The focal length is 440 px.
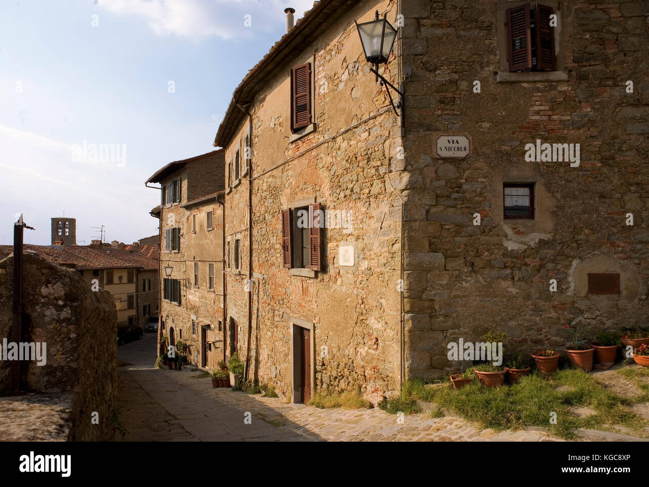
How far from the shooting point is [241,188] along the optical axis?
14.7m

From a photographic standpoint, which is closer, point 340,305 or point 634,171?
point 634,171

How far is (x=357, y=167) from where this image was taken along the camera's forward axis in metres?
7.94

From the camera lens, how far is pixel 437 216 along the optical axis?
678 cm

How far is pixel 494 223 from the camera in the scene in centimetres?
674

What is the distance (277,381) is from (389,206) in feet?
20.3

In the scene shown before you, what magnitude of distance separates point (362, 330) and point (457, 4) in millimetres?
5507

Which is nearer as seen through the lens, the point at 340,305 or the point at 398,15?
the point at 398,15

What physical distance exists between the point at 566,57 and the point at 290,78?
5.66m

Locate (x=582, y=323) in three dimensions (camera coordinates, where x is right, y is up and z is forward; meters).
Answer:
(3.92, -1.22, 6.68)

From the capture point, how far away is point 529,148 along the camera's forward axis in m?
6.75

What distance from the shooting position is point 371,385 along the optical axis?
746cm

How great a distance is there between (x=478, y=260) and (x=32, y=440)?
19.2 feet

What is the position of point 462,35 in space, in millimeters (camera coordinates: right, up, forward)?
(2152, 3223, 6830)

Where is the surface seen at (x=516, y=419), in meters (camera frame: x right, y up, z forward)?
(2.33, -2.13, 5.33)

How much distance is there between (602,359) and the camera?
20.8ft

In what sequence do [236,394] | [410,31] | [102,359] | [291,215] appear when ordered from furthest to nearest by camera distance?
[236,394] > [291,215] > [410,31] > [102,359]

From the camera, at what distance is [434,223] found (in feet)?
22.2

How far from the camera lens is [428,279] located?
6768mm

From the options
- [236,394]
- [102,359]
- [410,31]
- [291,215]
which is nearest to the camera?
[102,359]

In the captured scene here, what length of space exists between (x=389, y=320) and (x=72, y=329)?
179 inches

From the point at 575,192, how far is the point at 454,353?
3.07 meters

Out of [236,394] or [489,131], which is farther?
[236,394]
